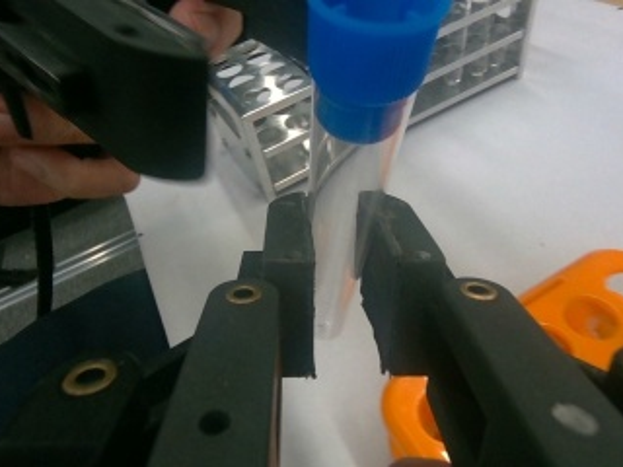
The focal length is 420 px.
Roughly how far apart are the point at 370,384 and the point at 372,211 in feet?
0.474

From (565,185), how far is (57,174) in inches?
11.00

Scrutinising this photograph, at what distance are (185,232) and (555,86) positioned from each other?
1.028 ft

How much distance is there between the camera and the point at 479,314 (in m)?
0.069

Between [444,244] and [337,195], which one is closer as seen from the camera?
[337,195]

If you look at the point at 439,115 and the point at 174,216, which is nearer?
the point at 174,216

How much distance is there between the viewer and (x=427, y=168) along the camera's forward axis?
0.302 meters

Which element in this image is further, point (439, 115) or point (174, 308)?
point (439, 115)

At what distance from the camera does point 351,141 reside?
0.065m

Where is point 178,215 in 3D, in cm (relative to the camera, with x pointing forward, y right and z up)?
(31.7, -10.1, 1.4)

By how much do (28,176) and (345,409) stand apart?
0.173m

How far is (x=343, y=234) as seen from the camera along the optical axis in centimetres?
8.6

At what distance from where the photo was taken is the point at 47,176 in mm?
154

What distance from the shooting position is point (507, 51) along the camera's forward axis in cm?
34.2

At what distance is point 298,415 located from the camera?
199 mm

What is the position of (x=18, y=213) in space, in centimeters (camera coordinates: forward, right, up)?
(129.1, -91.3, 6.3)

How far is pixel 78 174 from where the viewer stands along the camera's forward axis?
156mm
